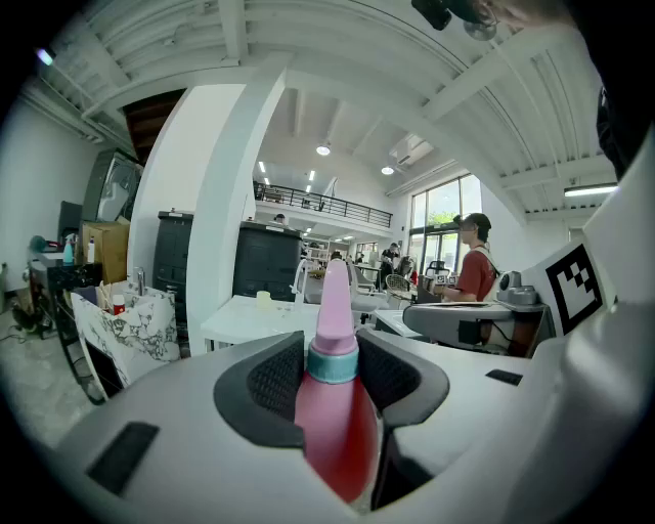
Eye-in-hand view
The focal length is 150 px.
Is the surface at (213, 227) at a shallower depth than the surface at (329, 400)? No.
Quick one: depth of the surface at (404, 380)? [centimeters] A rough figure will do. ~5 centimeters.
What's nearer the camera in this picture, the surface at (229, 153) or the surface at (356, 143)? The surface at (229, 153).
